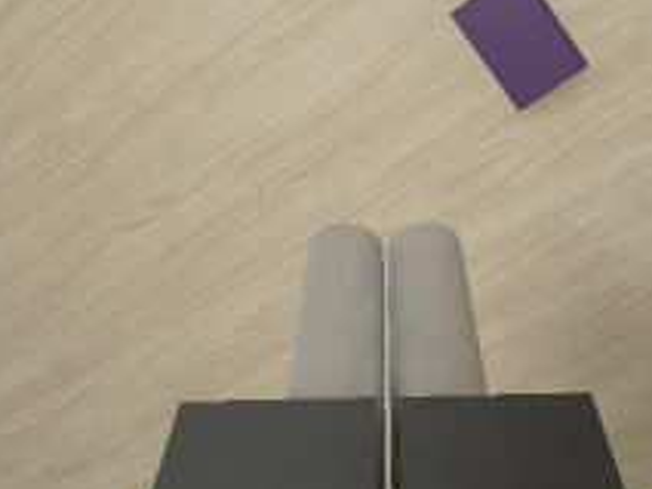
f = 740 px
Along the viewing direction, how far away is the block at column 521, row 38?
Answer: Somewhere near 32.9 cm.
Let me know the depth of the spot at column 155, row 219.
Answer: I'd estimate 45.5 cm.
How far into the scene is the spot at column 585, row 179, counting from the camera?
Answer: Approximately 37.0 cm.
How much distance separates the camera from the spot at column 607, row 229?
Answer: Looks like 37.7 cm.
